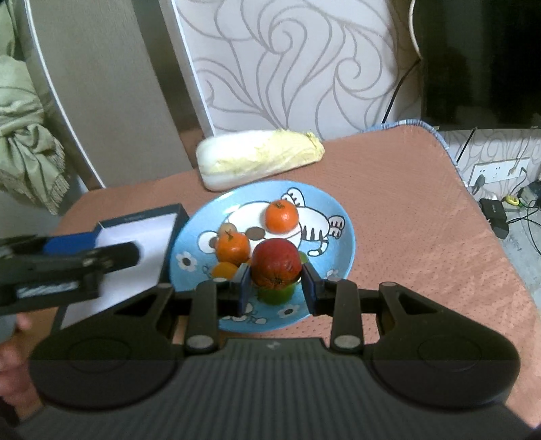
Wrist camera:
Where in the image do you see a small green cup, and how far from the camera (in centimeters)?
I can't find the small green cup in this picture.
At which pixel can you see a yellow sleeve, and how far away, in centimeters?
No yellow sleeve in view, so I can't say.
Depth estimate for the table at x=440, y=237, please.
25.1 cm
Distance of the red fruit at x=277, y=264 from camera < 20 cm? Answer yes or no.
yes
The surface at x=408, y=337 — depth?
5.3 cm
